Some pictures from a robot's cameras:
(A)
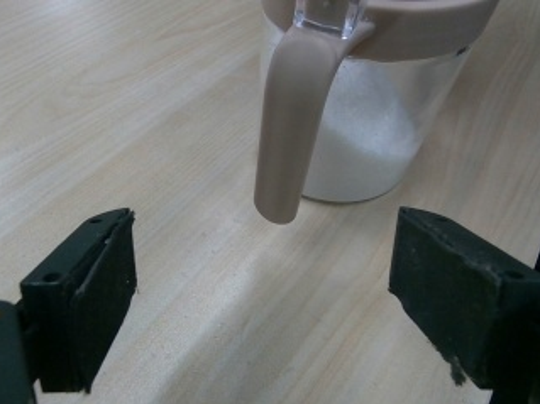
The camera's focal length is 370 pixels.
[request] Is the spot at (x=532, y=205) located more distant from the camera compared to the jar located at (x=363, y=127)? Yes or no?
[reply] yes
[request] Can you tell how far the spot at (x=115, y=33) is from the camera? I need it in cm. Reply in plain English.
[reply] That's 27.0 centimeters.
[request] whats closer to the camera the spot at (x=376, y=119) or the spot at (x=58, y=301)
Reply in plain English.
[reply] The spot at (x=58, y=301) is in front.
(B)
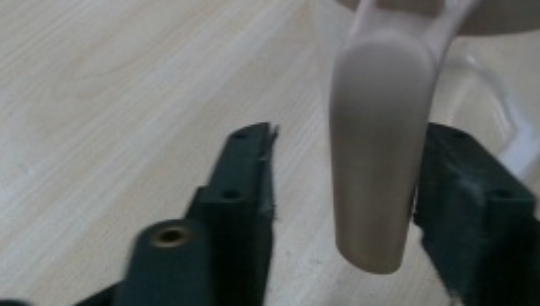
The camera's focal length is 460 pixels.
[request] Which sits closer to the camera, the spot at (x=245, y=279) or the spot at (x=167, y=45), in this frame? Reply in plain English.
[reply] The spot at (x=245, y=279), it seems.
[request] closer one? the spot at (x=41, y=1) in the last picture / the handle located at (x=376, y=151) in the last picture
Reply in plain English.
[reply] Pretty sure it's the handle located at (x=376, y=151) in the last picture.
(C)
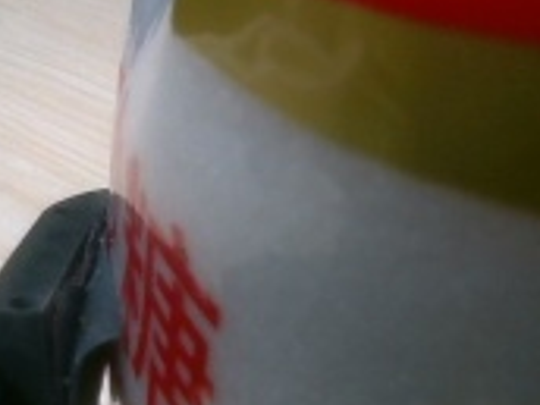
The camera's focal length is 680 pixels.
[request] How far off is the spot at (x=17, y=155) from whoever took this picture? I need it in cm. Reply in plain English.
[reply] Looks like 30.4 centimeters.
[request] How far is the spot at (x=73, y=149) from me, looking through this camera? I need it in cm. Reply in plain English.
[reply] Close to 31.2 centimeters.
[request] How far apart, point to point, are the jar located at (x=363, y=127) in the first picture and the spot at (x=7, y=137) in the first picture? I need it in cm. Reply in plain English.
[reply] Roughly 19.0 centimeters.
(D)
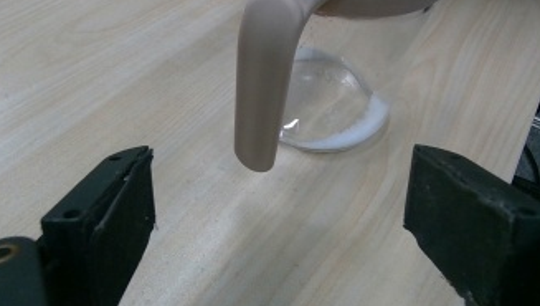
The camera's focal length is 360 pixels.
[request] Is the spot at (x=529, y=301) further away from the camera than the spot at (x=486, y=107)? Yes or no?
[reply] no
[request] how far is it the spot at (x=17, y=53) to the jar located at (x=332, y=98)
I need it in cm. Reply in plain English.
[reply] approx 19.6 centimeters
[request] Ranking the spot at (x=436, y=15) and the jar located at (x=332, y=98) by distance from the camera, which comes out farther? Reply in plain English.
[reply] I think the spot at (x=436, y=15).
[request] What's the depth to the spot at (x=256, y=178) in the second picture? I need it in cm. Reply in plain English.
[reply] Depth: 8.6 centimeters.
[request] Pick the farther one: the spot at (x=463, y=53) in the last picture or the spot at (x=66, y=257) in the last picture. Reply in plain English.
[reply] I'd go with the spot at (x=463, y=53) in the last picture.
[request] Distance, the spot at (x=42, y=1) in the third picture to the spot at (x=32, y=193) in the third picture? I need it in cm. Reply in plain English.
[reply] Looks like 28.2 centimeters.
